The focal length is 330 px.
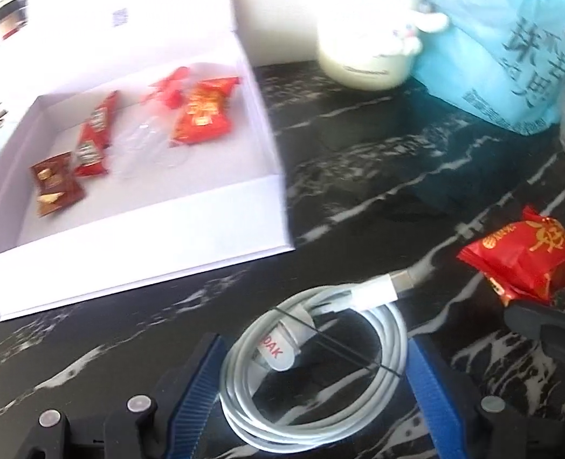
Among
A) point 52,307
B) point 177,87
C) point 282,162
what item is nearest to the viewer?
point 52,307

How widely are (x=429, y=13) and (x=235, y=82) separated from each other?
0.582 feet

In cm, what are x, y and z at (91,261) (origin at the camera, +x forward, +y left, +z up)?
(15.8, 10.4, -1.6)

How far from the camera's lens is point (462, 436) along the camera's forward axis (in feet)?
0.193

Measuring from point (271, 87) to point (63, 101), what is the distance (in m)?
0.227

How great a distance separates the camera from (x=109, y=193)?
233 millimetres

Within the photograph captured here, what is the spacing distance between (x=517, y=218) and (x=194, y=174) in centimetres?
24.2

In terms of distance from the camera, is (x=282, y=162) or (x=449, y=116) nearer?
(x=282, y=162)

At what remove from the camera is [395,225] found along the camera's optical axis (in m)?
0.202

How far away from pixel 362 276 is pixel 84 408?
7.00 inches

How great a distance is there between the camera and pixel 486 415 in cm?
6.1

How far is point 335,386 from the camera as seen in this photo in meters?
0.146

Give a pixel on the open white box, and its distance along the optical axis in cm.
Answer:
(139,228), 15.0 cm

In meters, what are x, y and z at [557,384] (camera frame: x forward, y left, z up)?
(0.126, -0.157, -0.089)

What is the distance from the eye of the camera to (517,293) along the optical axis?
0.366 feet

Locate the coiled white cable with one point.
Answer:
(311, 375)

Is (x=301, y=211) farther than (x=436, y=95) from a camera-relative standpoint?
No

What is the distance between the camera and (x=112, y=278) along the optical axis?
175mm

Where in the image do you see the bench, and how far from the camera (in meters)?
(356, 180), 0.227 meters

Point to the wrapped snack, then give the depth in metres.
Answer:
[525,259], 0.107 metres

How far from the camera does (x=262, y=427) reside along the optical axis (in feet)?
0.309

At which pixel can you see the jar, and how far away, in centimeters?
(372, 34), 22.9 centimeters
